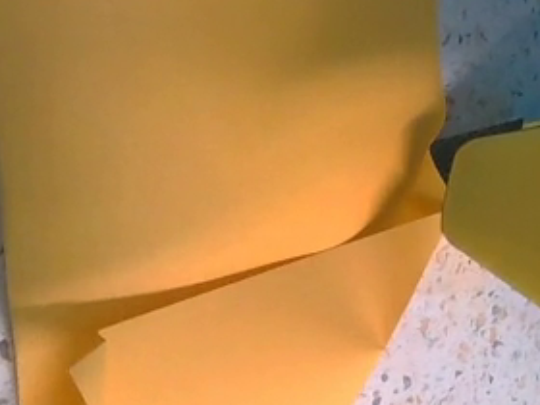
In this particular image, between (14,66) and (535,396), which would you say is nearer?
(14,66)

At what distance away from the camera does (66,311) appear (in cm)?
12.2

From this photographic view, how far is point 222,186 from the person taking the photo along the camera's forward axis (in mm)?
135

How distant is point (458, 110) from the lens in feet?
0.563

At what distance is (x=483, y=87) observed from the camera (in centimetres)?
17.5

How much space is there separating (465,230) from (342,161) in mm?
48

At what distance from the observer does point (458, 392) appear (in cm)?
18.6

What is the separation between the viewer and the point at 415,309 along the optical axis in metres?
0.173

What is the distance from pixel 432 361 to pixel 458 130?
0.182 feet

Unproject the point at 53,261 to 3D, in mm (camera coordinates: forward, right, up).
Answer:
(120, -34, -9)

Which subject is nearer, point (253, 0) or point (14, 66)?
point (14, 66)

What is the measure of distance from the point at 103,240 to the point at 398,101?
0.070m

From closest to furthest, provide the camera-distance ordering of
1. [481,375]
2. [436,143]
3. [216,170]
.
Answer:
[216,170]
[436,143]
[481,375]

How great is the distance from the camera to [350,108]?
0.493ft

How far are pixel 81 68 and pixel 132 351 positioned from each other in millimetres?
48

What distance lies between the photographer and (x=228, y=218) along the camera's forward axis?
13.7cm

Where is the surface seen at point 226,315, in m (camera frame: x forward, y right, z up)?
(0.140, -0.008, -0.021)

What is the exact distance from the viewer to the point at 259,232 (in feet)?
0.465

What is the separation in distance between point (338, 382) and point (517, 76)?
86mm

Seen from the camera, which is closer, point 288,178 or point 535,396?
point 288,178

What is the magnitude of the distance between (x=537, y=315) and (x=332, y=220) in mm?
82

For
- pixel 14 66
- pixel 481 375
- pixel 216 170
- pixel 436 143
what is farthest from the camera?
pixel 481 375

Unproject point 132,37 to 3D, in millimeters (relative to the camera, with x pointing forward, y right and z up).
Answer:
(123, -22, 27)
